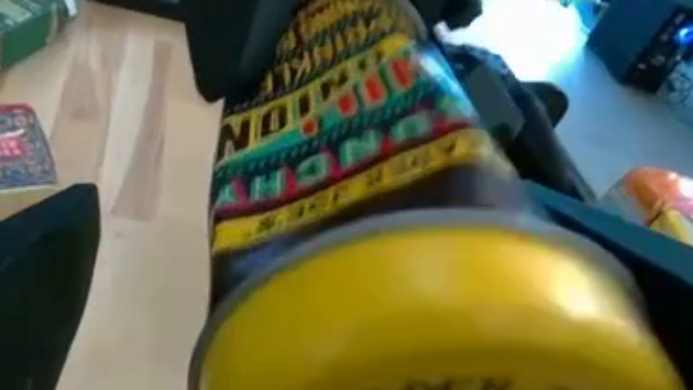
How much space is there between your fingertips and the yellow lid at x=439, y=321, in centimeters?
about 6.0 cm
